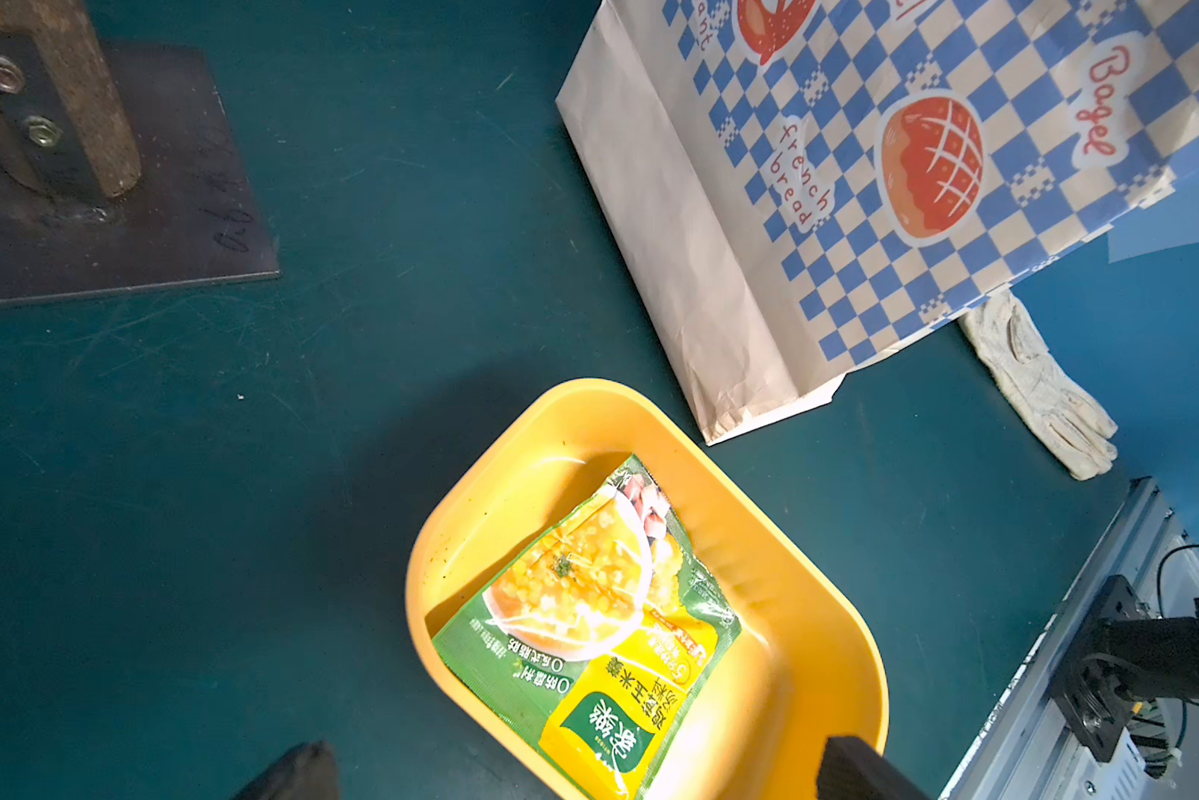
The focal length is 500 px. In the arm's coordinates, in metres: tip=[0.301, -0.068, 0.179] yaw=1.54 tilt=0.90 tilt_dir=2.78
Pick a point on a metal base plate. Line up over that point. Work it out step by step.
Metal base plate: pixel (45, 250)
Where the gripper would land: (476, 695)
Offset right in the image ~ -0.196 m
Offset up in the image ~ 0.173 m
Image right, in the arm's axes = (cos(yaw), sin(yaw)) = (cos(1.54), sin(1.54)) = (0.031, 1.000)
Image up, in the arm's axes = (-sin(yaw), cos(yaw)) = (-1.000, 0.031)
Move = offset right * image right + offset up * image up = -0.196 * (0.031, 1.000) + 0.173 * (-1.000, 0.031) = (-0.179, -0.191) m
New position = tip + move = (0.301, -0.068) + (-0.179, -0.191) = (0.122, -0.259) m
Distance to move = sqrt((-0.179)**2 + (-0.191)**2) = 0.262 m
Lined up before the move (within 0.02 m)? 0.262 >= 0.02, so no
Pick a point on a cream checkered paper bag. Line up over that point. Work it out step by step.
Cream checkered paper bag: pixel (852, 148)
Where the gripper would land: (476, 695)
Offset right in the image ~ 0.145 m
Offset up in the image ~ 0.224 m
Image right, in the arm's axes = (cos(yaw), sin(yaw)) = (cos(1.54), sin(1.54)) = (0.031, 1.000)
Image up, in the arm's axes = (-sin(yaw), cos(yaw)) = (-1.000, 0.031)
Move = offset right * image right + offset up * image up = 0.145 * (0.031, 1.000) + 0.224 * (-1.000, 0.031) = (-0.220, 0.152) m
New position = tip + move = (0.301, -0.068) + (-0.220, 0.152) = (0.081, 0.084) m
Distance to move = sqrt((-0.220)**2 + 0.152**2) = 0.267 m
Lined up before the move (within 0.02 m)? 0.267 >= 0.02, so no
